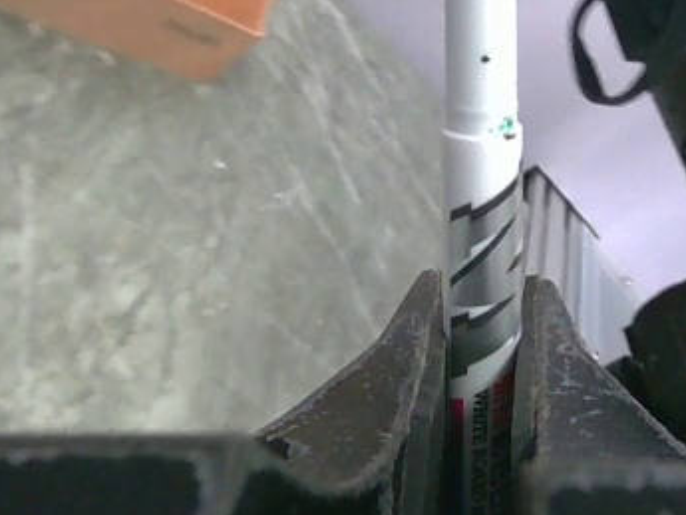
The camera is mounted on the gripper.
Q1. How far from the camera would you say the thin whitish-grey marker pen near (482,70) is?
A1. Its depth is about 0.094 metres.

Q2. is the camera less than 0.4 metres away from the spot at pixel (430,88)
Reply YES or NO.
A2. NO

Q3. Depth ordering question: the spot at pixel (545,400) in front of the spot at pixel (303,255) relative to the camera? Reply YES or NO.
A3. YES

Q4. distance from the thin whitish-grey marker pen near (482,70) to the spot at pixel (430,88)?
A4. I get 0.579 metres.

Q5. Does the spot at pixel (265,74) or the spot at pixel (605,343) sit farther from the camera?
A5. the spot at pixel (605,343)

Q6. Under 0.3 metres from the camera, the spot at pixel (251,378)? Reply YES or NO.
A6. NO

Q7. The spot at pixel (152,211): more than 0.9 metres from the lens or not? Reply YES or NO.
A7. NO

